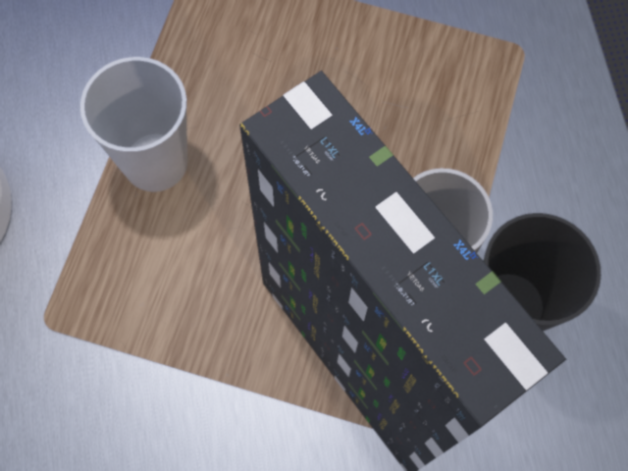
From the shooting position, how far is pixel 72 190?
0.78 m

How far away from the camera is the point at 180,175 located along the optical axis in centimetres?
76.9

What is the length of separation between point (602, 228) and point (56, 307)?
0.47 meters

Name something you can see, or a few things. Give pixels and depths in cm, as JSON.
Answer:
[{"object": "cup", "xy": [138, 119], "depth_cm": 76.4}]

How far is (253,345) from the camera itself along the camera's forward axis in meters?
0.73

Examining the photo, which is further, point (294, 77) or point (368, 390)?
point (294, 77)

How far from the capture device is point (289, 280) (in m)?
0.62

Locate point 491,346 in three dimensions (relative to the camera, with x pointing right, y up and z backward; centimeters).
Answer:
(8.5, -5.3, -42.9)

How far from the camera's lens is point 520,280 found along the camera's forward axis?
0.75 metres

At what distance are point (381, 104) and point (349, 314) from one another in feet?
1.09

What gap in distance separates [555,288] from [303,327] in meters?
0.20

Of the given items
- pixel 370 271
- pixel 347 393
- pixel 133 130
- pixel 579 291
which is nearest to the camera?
pixel 370 271

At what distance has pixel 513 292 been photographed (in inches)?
29.41

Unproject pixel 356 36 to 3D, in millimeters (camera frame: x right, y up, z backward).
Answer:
(40, 184, -829)

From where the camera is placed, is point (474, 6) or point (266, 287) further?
point (474, 6)

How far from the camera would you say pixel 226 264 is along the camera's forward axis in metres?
0.76

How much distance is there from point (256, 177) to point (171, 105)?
0.25m

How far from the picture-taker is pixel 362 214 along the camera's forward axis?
45.0 cm
